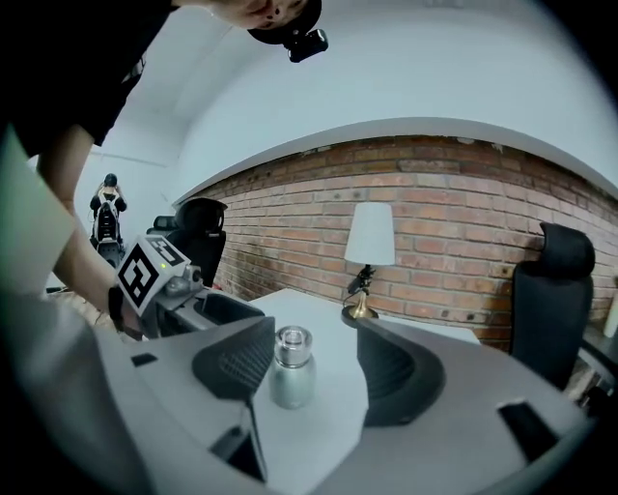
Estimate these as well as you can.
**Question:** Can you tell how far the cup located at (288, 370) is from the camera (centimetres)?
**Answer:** 15.7 centimetres

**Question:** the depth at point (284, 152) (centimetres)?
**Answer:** 63.5 centimetres

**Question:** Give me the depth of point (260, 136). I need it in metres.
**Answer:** 0.634 metres

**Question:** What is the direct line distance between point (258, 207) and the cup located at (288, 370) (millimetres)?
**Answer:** 842 millimetres

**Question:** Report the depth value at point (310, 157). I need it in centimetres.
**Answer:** 64.9 centimetres

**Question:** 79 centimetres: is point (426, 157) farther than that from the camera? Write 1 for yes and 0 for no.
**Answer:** 0

